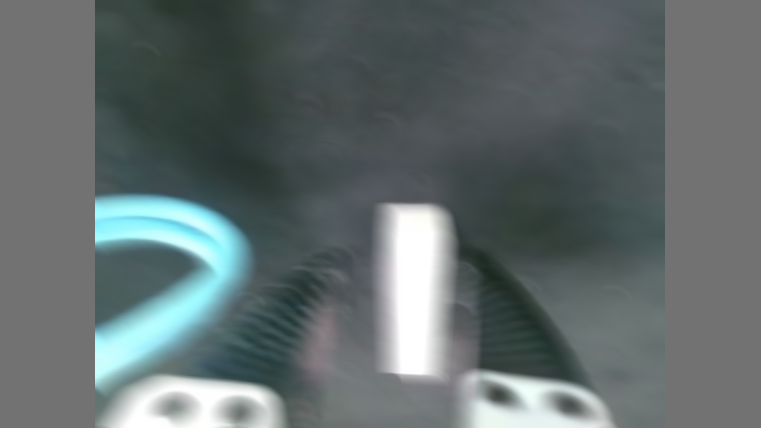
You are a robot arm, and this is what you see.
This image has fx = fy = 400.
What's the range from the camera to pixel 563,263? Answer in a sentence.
Relative to the camera, pixel 563,263 sits at a depth of 12.5 cm.
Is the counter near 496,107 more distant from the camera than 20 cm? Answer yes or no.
No.
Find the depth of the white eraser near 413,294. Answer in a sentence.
The z-distance from the camera to the white eraser near 413,294 is 12.6 cm.
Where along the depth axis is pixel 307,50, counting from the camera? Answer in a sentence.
The image puts pixel 307,50 at a depth of 9.7 cm.
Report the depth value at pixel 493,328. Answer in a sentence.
In camera coordinates, pixel 493,328 has a depth of 9.5 cm.
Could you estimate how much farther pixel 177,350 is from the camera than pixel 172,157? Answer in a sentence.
How much farther pixel 177,350 is than pixel 172,157 from the camera: 4.9 cm.
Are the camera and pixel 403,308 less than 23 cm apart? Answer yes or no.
Yes.
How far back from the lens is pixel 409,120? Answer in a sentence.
As far as I can tell, pixel 409,120 is 10.4 cm from the camera.
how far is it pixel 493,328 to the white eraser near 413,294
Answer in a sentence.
Going straight from pixel 493,328 to the white eraser near 413,294 covers 3.5 cm.
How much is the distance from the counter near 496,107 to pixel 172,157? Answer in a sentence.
Measured point to point, the counter near 496,107 and pixel 172,157 are 9.0 cm apart.
